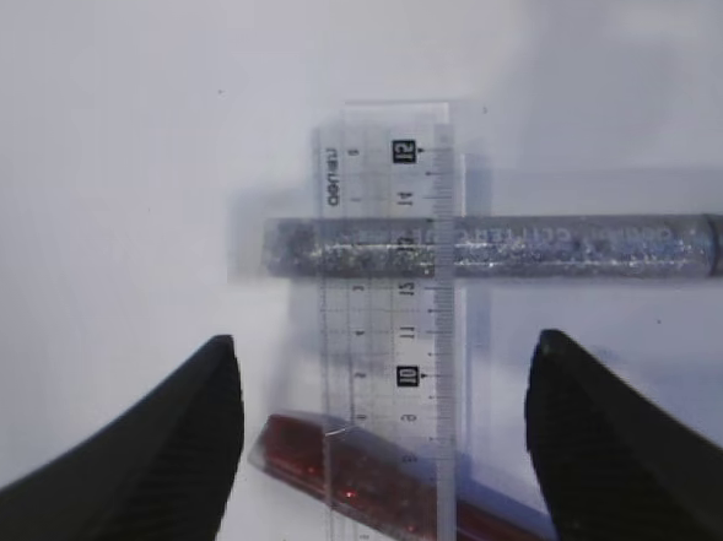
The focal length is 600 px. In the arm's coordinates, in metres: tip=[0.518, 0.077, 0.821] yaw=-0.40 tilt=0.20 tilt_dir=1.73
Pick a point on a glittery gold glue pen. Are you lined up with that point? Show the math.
Glittery gold glue pen: pixel (483, 248)
Where the gripper would land: (385, 319)
Offset right in the image ≈ 0.021 m
Offset up in the image ≈ 0.017 m
Image right, in the arm's axes = (cos(yaw), sin(yaw)) = (cos(-0.40), sin(-0.40)) = (0.921, -0.389)
Image up, in the arm's axes = (-sin(yaw), cos(yaw)) = (0.389, 0.921)
Move = offset right × image right + offset up × image up = 0.021 × (0.921, -0.389) + 0.017 × (0.389, 0.921) = (0.026, 0.007) m
Goal = tip + move = (0.518, 0.077) + (0.026, 0.007) = (0.544, 0.084) m
Distance to move = √(0.026² + 0.007²) = 0.027 m
Lined up (within 0.02 m)? 0.027 ≥ 0.02, so no
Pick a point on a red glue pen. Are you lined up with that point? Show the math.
Red glue pen: pixel (373, 486)
Where the gripper would land: (385, 319)
Offset right in the image ≈ -0.003 m
Offset up in the image ≈ -0.042 m
Image right, in the arm's axes = (cos(yaw), sin(yaw)) = (cos(-0.40), sin(-0.40)) = (0.921, -0.389)
Image up, in the arm's axes = (-sin(yaw), cos(yaw)) = (0.389, 0.921)
Move = offset right × image right + offset up × image up = -0.003 × (0.921, -0.389) + (-0.042) × (0.389, 0.921) = (-0.019, -0.038) m
Goal = tip + move = (0.518, 0.077) + (-0.019, -0.038) = (0.499, 0.039) m
Distance to move = √((-0.019)² + (-0.038)²) = 0.042 m
Lined up (within 0.02 m)? 0.042 ≥ 0.02, so no
